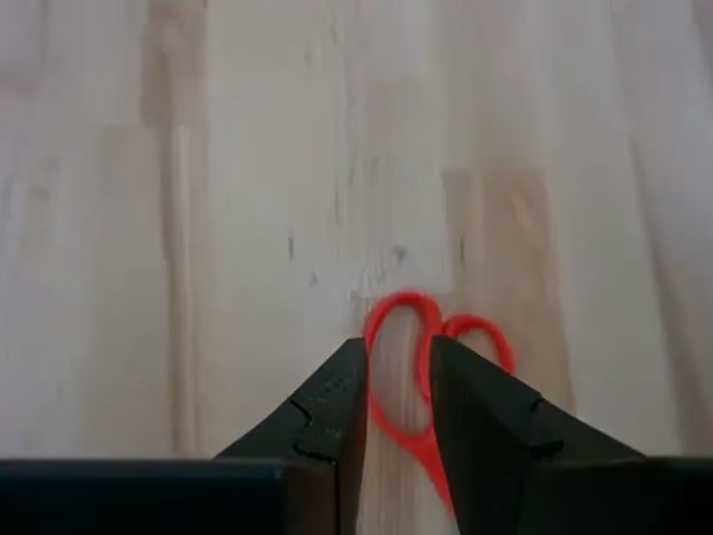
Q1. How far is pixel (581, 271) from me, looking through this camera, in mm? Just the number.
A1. 198

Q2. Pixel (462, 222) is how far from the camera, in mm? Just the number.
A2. 192

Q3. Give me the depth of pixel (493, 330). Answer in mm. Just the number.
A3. 181

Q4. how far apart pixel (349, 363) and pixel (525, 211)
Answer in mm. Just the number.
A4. 136

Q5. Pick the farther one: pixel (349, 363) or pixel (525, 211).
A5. pixel (525, 211)

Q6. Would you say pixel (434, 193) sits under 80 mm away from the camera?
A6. No

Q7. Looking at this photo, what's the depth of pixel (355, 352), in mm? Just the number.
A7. 96

